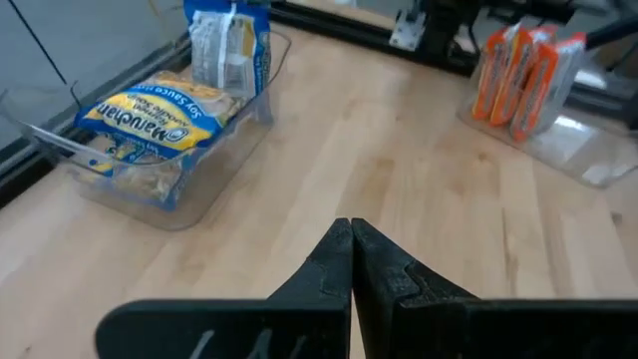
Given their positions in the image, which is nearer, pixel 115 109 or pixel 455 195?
pixel 115 109

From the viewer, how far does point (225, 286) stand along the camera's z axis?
284 millimetres

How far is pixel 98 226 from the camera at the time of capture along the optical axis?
12.07 inches

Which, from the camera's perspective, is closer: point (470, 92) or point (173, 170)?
point (173, 170)

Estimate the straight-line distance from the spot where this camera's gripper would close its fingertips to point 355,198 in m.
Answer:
0.26

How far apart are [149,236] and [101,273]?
0.157ft

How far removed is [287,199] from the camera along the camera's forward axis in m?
0.36

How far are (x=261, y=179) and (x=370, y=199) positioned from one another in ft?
0.42

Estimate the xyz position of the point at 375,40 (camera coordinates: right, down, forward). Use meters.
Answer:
(0.102, -0.272, 0.615)

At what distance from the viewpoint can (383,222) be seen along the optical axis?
1.161 feet

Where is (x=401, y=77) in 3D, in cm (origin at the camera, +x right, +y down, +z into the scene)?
(14.0, -18.5, 56.6)

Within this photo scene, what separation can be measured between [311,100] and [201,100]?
0.657 feet

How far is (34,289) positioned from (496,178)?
504 millimetres

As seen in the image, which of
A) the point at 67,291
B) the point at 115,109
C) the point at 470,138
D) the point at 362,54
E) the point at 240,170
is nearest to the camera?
the point at 67,291

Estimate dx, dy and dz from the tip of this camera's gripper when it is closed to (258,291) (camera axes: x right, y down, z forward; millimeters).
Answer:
(-66, 77, 176)

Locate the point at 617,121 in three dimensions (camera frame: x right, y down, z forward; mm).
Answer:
(514, -107, 555)

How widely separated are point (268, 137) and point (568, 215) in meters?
0.39

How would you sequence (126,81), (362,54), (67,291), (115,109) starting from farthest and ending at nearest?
(362,54), (126,81), (115,109), (67,291)

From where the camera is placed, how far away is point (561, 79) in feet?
1.43

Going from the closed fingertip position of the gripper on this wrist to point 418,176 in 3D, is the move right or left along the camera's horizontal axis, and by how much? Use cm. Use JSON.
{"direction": "right", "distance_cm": 11.2}

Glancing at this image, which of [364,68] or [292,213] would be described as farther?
[364,68]

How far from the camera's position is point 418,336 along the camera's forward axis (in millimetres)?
50

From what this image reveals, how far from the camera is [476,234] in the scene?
35.9cm

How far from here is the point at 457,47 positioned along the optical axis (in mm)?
610

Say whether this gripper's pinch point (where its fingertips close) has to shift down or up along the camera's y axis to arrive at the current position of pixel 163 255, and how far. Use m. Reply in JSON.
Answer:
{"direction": "down", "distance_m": 0.048}

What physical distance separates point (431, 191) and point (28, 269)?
0.41 meters

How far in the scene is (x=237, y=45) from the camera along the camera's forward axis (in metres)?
0.37
